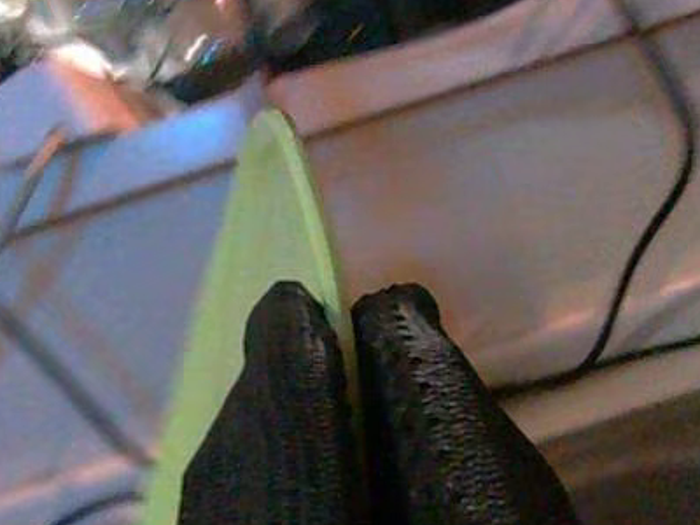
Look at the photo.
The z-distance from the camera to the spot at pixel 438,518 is 61 millimetres.
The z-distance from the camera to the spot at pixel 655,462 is 359 millimetres.
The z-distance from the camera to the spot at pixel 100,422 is 429 millimetres.
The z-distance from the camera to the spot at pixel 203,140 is 399 millimetres.
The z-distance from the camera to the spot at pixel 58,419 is 426 millimetres.
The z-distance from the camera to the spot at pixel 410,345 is 78 millimetres.
